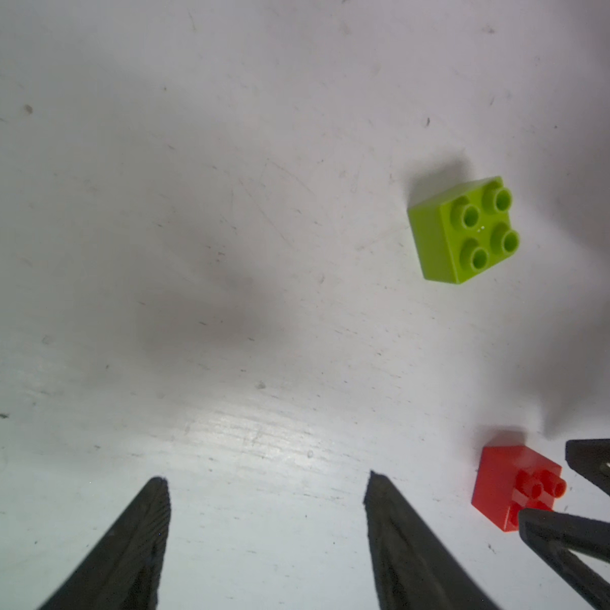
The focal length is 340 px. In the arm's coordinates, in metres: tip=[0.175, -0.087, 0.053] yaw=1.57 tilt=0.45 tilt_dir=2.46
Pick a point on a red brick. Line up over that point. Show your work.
Red brick: at (514, 489)
Going straight down, the gripper lands at: (239, 419)
Offset right in the image ≈ 0.130 m
Offset up in the image ≈ -0.043 m
Image right, in the arm's axes = (cos(yaw), sin(yaw)) = (cos(1.57), sin(1.57)) = (0.001, 1.000)
Image up, in the arm's axes = (-sin(yaw), cos(yaw)) = (-1.000, 0.001)
Move = offset right × image right + offset up × image up = 0.130 × (0.001, 1.000) + (-0.043) × (-1.000, 0.001) = (0.043, 0.130) m
Target = tip + move = (0.175, -0.087) + (0.043, 0.130) = (0.218, 0.043) m
Length of the move = √(0.043² + 0.130²) = 0.137 m
Lined up already (within 0.02 m)? 0.137 ≥ 0.02, so no
